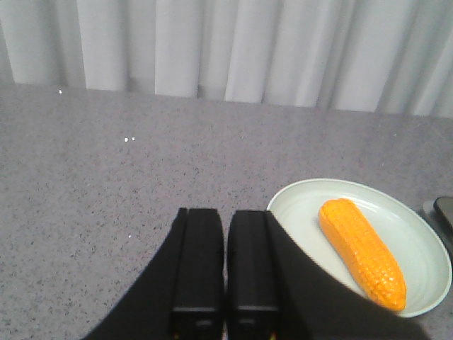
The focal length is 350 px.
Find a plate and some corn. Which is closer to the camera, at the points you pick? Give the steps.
Plate: pixel (420, 254), depth ≈ 39.3 cm
Corn: pixel (373, 267), depth ≈ 33.7 cm
Depths: 33.7 < 39.3
Closer: corn
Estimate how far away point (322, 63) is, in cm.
67.1
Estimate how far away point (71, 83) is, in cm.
70.7
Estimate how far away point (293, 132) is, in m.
0.623
